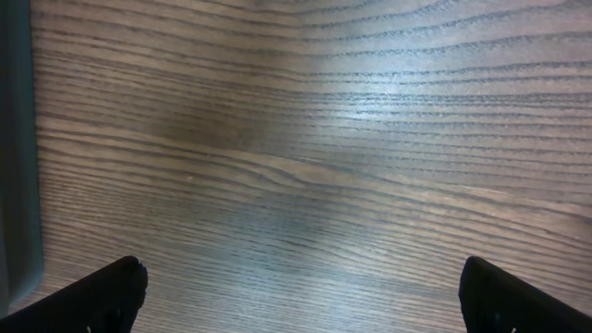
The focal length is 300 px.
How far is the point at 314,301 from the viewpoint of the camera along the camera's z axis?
8.36 inches

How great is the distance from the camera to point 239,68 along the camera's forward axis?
0.18 m

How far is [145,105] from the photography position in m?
0.18

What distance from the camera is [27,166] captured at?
18.8 cm

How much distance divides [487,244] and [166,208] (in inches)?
8.44

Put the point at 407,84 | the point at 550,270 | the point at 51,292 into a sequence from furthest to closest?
1. the point at 51,292
2. the point at 550,270
3. the point at 407,84

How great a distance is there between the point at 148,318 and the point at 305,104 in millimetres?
196

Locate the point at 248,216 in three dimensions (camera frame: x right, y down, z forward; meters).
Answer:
(-0.032, 0.033, 0.199)

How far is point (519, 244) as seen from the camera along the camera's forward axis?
0.638 feet

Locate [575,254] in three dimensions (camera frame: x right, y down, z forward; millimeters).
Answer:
(182, 57, 194)

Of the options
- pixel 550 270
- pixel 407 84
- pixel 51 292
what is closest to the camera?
pixel 407 84

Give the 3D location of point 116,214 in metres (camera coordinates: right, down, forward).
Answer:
(-0.123, 0.032, 0.203)

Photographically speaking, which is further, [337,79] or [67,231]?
[67,231]

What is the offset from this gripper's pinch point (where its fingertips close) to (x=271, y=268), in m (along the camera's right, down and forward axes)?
(-0.016, 0.037, 0.112)

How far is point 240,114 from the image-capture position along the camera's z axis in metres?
0.18

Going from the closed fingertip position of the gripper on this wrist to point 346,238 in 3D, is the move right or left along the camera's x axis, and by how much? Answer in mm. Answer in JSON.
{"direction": "right", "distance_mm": 34}

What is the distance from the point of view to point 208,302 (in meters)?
0.22

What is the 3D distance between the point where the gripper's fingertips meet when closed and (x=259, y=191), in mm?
103

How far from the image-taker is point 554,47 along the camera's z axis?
0.17 meters

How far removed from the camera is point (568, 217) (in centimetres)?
18.9

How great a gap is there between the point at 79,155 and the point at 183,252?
9.3cm

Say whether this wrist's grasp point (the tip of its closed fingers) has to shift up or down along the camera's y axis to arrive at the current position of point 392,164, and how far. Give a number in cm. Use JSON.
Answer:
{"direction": "up", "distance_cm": 3.5}

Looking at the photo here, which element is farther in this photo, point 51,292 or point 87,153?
point 51,292

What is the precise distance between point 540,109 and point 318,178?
0.14 m

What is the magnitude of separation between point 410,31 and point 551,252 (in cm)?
17.0
